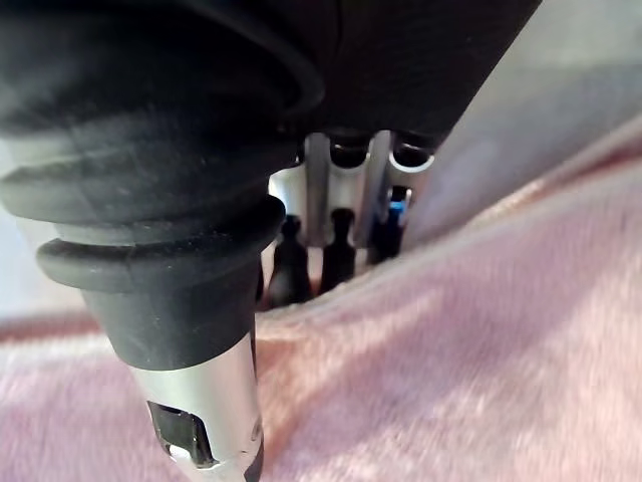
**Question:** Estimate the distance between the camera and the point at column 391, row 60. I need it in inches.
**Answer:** 2.4

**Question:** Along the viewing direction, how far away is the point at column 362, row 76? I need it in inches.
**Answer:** 2.5

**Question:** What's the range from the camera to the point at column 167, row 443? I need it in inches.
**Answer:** 2.9

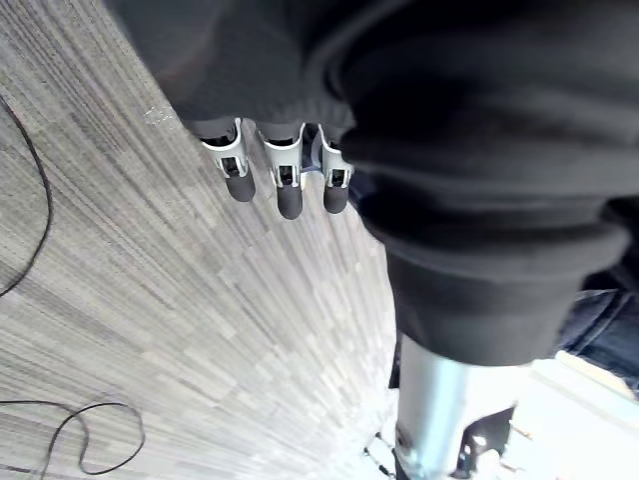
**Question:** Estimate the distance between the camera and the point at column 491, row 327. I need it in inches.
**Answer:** 3.2

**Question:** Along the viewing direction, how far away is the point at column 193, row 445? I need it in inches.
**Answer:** 41.6

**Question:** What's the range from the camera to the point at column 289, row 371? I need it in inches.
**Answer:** 50.7

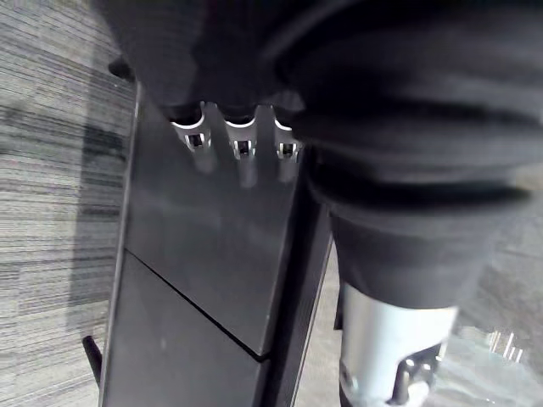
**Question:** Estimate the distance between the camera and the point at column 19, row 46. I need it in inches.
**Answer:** 17.2

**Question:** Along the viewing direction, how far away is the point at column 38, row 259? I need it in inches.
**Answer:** 21.2

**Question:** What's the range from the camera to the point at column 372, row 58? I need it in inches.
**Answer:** 1.8

